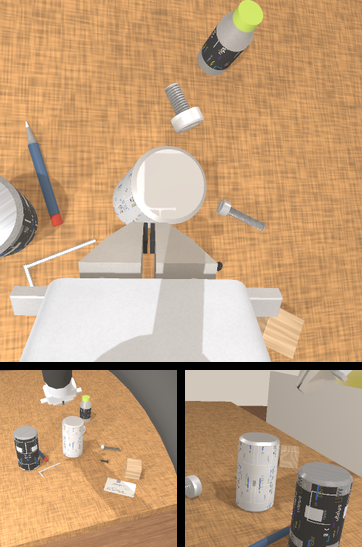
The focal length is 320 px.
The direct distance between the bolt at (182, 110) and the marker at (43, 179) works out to 178 millimeters.
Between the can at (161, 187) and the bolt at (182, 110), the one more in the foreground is the can.
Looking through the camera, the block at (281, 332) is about 359 millimeters away.
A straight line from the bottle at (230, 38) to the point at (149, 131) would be 142 millimeters long.
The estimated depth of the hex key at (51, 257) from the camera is 331 millimeters.
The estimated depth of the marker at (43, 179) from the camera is 334 millimeters.
